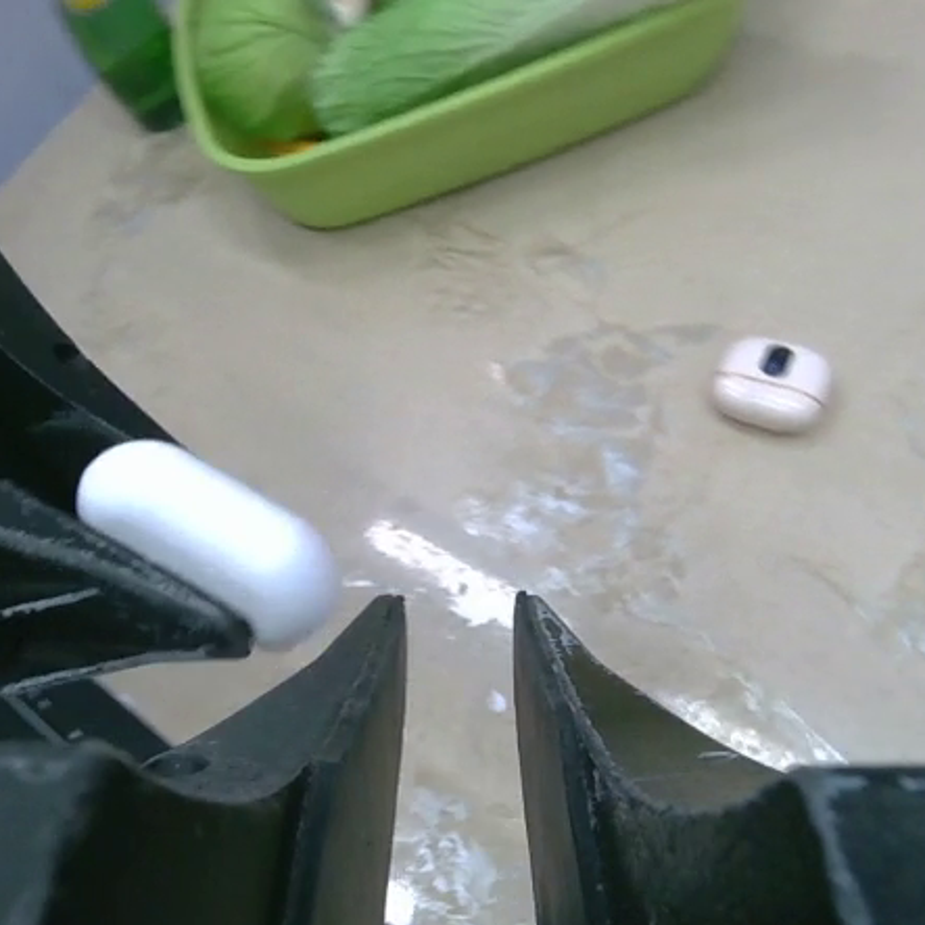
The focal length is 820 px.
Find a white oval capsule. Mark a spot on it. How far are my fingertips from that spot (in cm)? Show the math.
Where the fingertips would meet: pixel (455, 613), depth ≈ 14.9 cm
White oval capsule: pixel (180, 512), depth ≈ 19.1 cm
Ahead = object depth - fingertip depth = 19.1 - 14.9 = 4.2 cm
Right of the fingertips ≈ -6.5 cm
Down from the fingertips ≈ -1.8 cm
Distance = √(ahead² + right² + down²) = √(4.2² + (-6.5)² + (-1.8)²) = 7.9 cm
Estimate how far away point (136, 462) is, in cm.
19.5
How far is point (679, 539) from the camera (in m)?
0.40
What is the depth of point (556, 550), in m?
0.41
